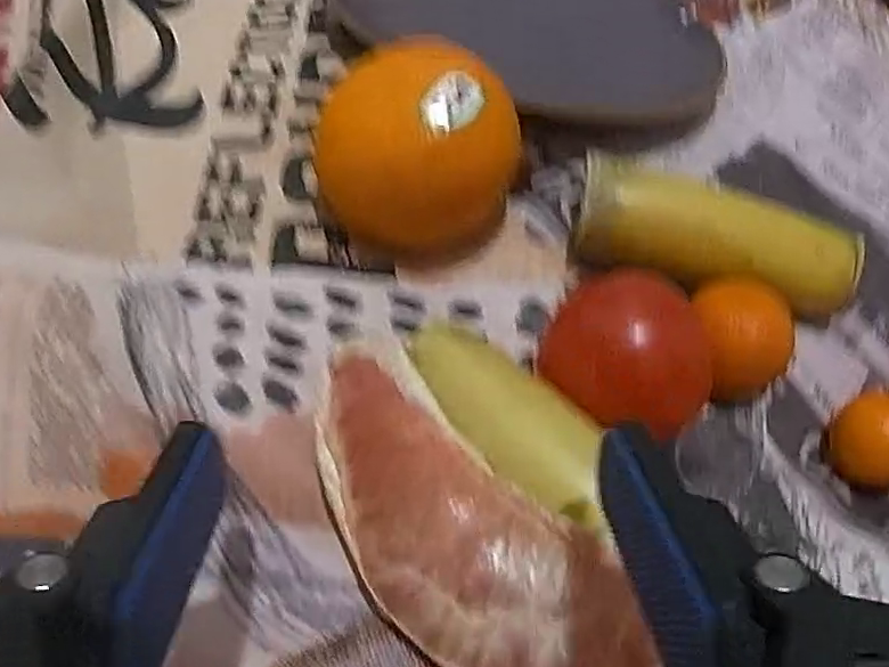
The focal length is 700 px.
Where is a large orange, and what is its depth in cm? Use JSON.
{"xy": [415, 148], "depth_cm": 20.1}
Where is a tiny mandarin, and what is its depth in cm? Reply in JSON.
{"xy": [878, 432], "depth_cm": 17.4}
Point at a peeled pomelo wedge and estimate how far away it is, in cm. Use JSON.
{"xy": [498, 586], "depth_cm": 13.1}
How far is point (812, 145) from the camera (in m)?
0.302
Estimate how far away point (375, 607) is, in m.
0.150
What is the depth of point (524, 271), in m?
0.231
